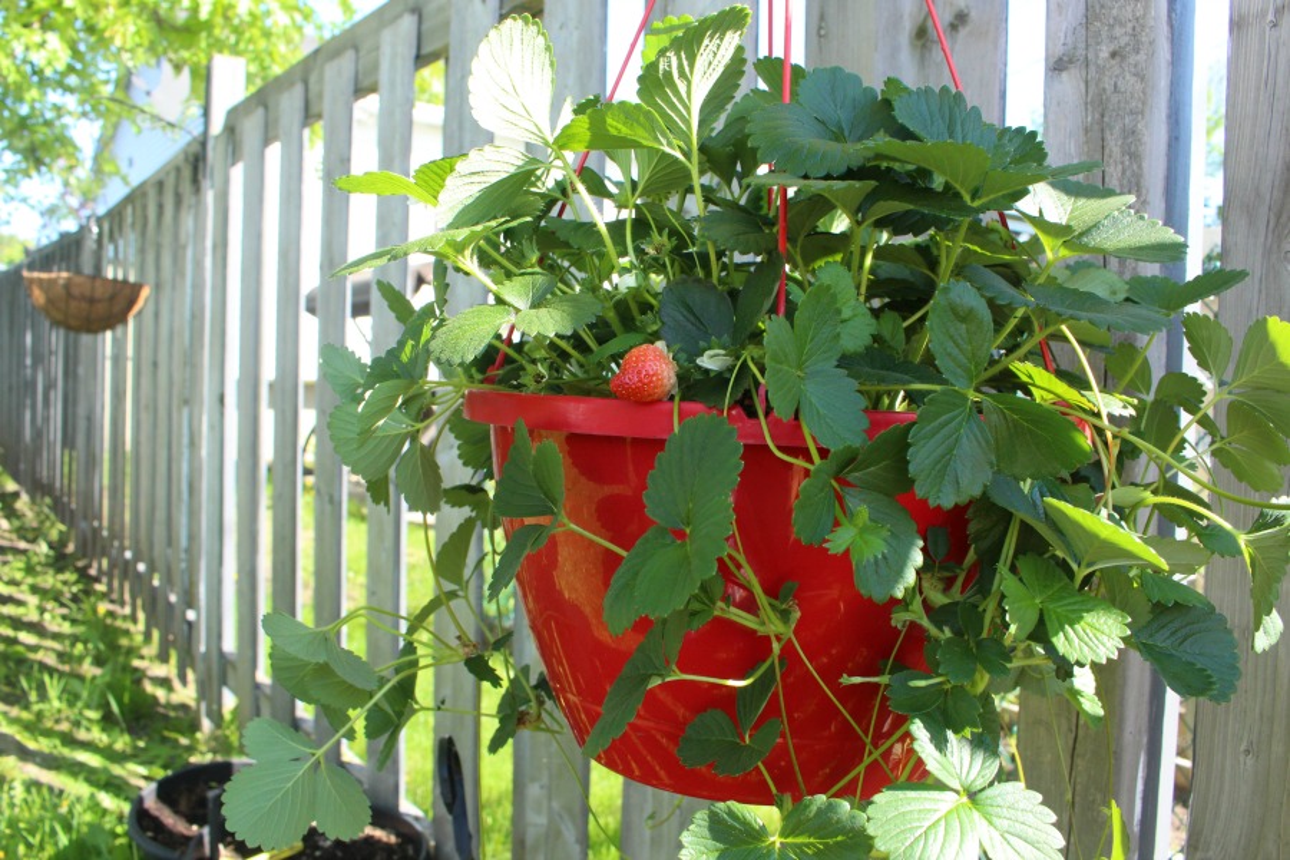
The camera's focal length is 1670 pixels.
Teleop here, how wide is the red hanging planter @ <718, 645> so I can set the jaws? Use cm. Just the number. 27.5
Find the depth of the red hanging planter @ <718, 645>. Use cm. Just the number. 80.0
